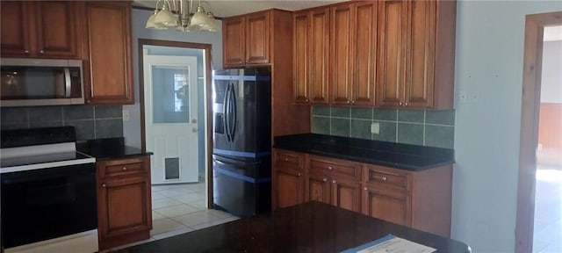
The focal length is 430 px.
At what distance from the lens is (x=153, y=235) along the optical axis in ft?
13.2

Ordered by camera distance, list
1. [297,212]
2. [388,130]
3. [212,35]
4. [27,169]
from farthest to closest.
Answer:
[212,35]
[388,130]
[27,169]
[297,212]

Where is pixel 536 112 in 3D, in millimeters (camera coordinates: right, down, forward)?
(1824, -103, 3029)

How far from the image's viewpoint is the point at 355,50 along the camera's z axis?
381 centimetres

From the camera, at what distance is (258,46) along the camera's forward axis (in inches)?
173

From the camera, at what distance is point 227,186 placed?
15.1 feet

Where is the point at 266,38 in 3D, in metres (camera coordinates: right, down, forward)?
(-0.15, -0.90, 4.31)

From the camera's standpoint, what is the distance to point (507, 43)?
3104 mm

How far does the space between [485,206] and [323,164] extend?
1.34 m

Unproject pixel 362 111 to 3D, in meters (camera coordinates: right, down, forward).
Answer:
(0.79, -0.15, 4.14)

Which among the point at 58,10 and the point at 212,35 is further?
the point at 212,35

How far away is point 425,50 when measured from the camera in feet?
10.8

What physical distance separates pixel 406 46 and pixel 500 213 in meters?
1.47

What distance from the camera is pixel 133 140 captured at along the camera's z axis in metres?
4.26

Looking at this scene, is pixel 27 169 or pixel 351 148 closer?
pixel 27 169

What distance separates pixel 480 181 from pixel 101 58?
3.35 m

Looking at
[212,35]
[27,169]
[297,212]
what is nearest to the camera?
[297,212]

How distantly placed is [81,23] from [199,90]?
101 inches

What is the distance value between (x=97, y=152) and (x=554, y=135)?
5760 millimetres

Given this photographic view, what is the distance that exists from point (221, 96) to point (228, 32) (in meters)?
0.77

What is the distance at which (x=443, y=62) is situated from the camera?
3301mm

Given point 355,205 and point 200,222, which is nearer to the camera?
point 355,205

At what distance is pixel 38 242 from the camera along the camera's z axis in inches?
125
